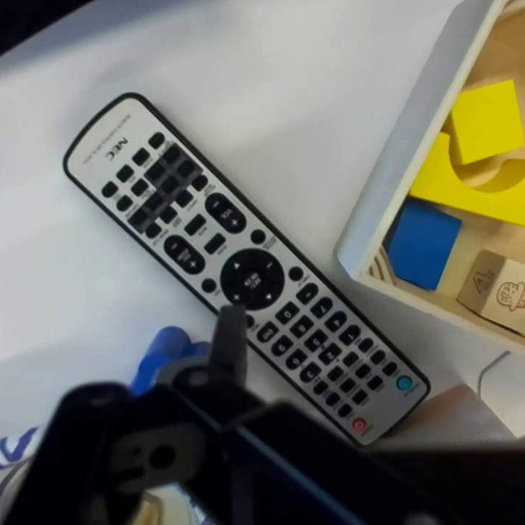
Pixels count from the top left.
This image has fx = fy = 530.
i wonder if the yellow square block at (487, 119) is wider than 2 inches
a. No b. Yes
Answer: a
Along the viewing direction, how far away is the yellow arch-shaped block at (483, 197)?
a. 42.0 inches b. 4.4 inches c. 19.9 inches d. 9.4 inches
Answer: d
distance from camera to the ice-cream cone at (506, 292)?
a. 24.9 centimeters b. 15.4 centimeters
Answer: a
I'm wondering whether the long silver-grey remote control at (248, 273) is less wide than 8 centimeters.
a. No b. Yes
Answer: b
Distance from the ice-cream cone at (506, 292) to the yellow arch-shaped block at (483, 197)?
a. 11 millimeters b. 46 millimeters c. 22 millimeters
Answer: b
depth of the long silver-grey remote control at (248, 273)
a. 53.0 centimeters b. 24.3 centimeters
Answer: b
